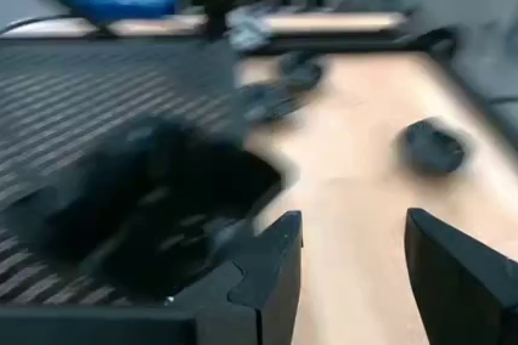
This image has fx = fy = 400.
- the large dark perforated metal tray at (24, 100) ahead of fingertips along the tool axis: 175 mm
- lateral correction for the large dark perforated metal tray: left
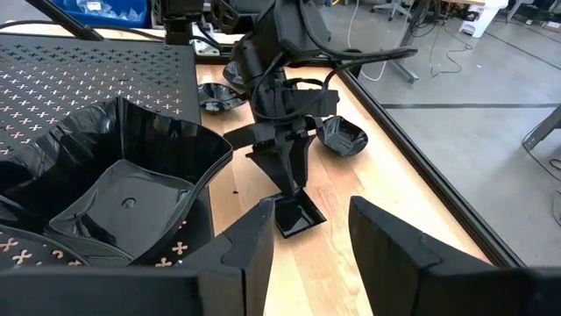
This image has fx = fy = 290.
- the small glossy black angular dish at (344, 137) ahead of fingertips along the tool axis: 373 mm
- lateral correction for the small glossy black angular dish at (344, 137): right
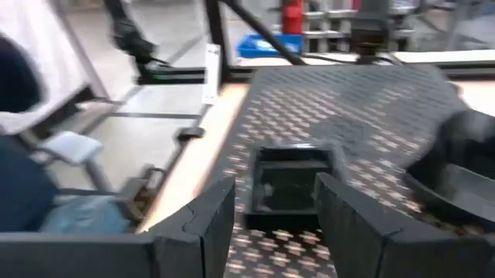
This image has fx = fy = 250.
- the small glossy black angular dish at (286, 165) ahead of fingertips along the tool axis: 60 mm
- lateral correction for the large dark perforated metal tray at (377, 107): right
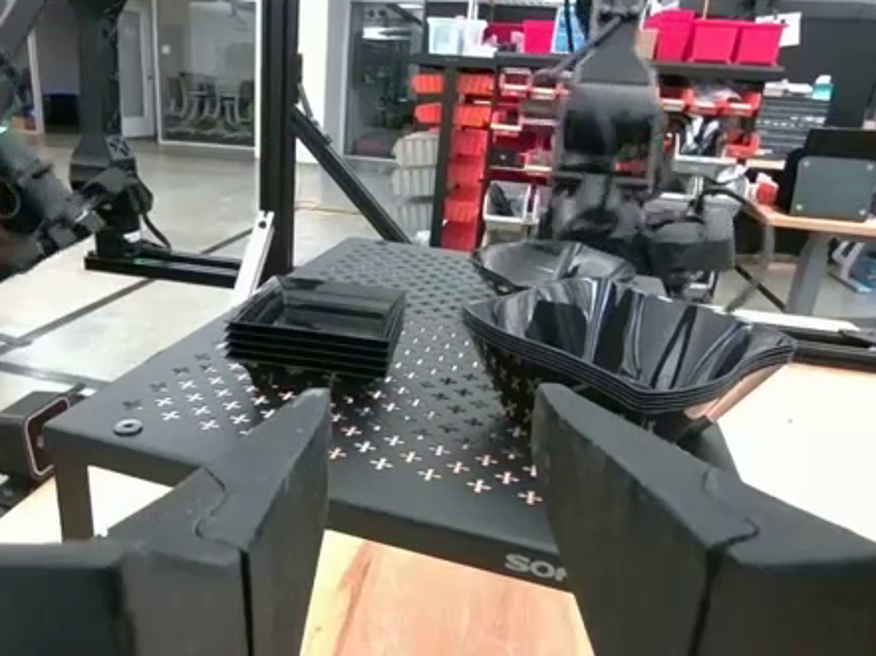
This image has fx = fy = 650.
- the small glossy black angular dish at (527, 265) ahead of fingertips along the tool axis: 322 mm
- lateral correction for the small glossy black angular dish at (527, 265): right
